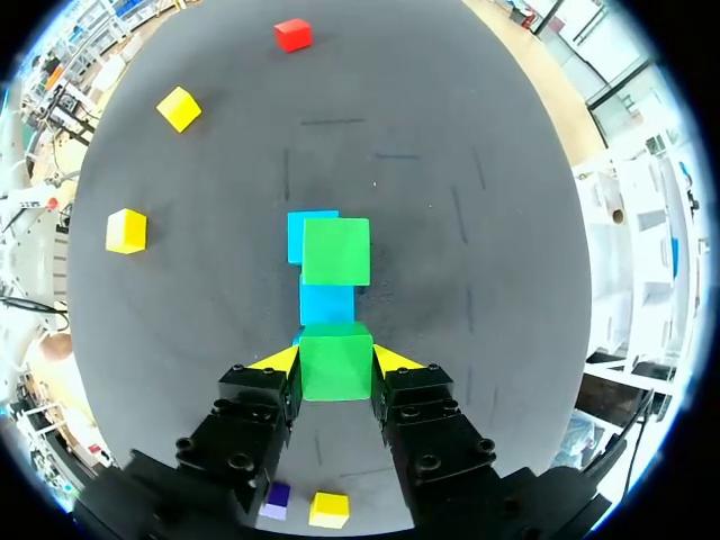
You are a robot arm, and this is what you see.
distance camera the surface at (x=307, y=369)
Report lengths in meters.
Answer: 0.091 m
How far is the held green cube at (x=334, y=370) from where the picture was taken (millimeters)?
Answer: 91 mm
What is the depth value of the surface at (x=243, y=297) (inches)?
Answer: 6.1 in
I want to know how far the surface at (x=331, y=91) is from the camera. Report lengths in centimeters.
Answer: 17.1 cm
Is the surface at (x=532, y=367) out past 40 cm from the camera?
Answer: no
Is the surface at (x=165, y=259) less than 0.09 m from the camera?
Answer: no
